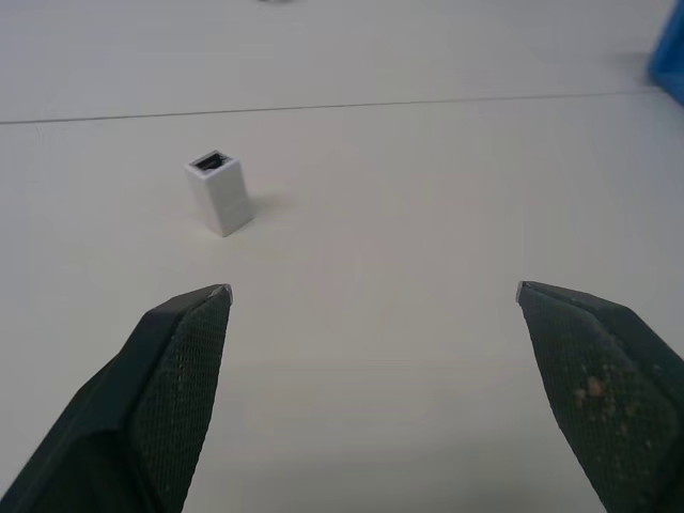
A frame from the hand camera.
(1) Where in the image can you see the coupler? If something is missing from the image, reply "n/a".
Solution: <219, 192>
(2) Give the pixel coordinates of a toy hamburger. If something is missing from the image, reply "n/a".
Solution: n/a
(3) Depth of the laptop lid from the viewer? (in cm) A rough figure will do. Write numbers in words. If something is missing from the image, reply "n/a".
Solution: n/a
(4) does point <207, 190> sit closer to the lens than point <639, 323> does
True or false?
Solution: False.
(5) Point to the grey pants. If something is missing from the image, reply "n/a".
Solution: n/a
